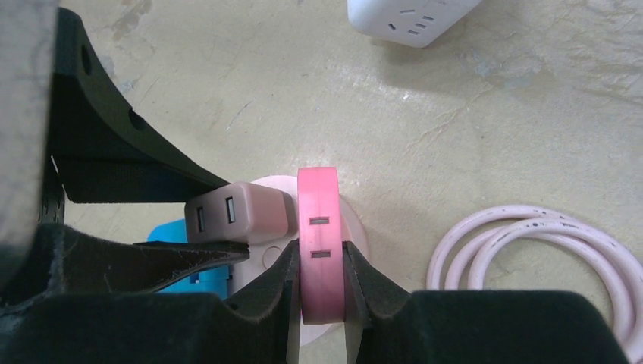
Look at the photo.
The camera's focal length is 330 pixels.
**Width across the plug at <235, 214>, please.**
Looks like 1.1in.

**How far apart, point to point, are the plug at <235, 214> and the white adapter at <407, 22>?**
5.3in or so.

**What is the length of the plug at <235, 214> at its widest or tallest, whichever is longer?**
I'd guess 2.0in.

**Given the white adapter at <407, 22> and the plug at <235, 214>, return the one farther from the camera.**
It's the white adapter.

